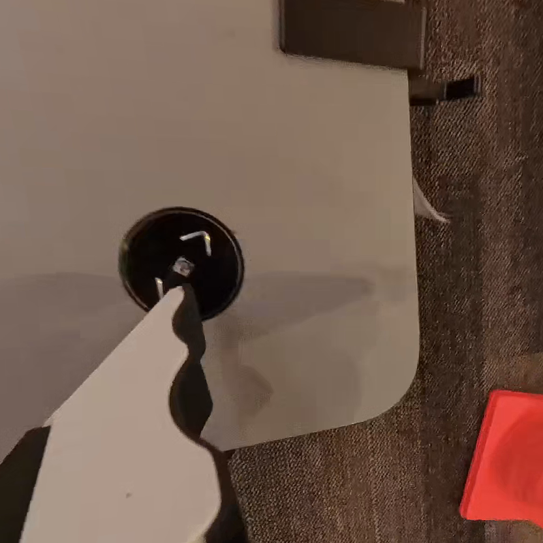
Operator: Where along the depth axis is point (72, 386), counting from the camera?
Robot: 17.7 centimetres or so.
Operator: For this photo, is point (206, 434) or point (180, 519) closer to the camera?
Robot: Point (180, 519) is in front.
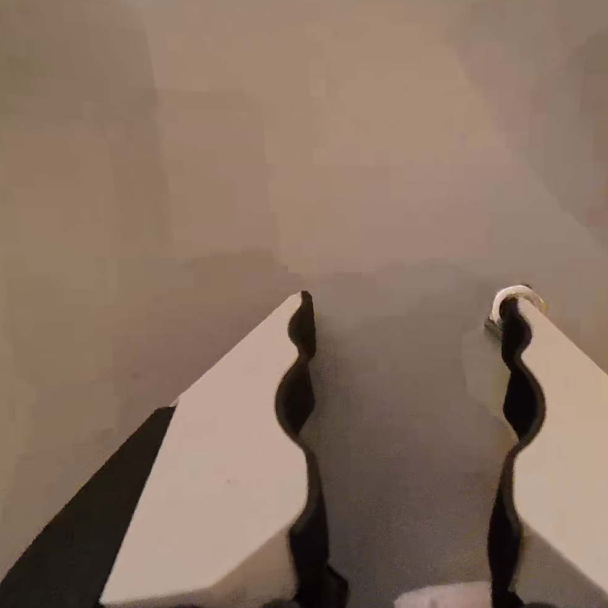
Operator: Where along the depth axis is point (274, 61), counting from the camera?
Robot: 19.0 centimetres or so.
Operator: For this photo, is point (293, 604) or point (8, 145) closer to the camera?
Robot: Point (293, 604) is in front.
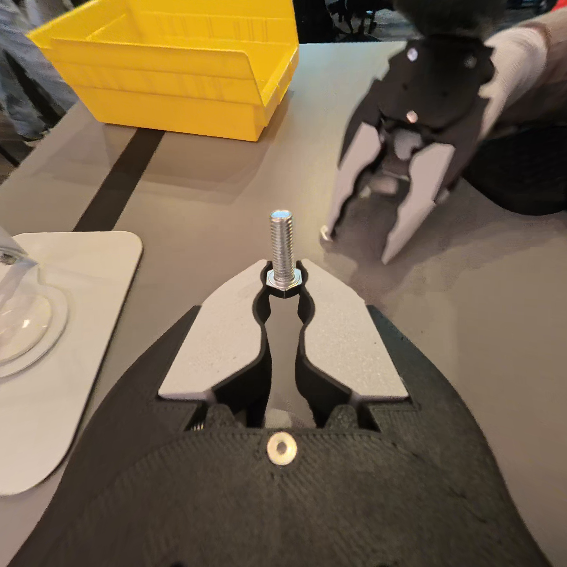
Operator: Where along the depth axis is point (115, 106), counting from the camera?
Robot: 34.1 centimetres or so.
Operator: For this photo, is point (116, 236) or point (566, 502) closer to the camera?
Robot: Point (566, 502) is in front.
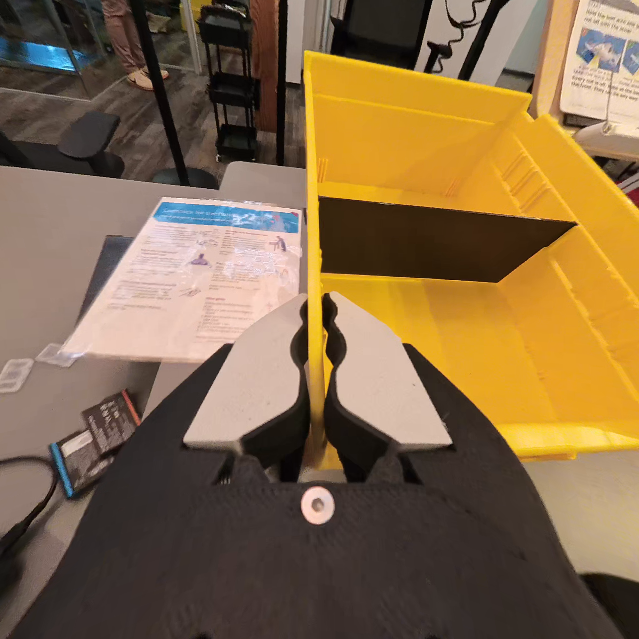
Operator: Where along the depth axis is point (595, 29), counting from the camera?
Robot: 30.8 centimetres or so.
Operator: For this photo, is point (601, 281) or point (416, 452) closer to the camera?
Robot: Point (416, 452) is in front.
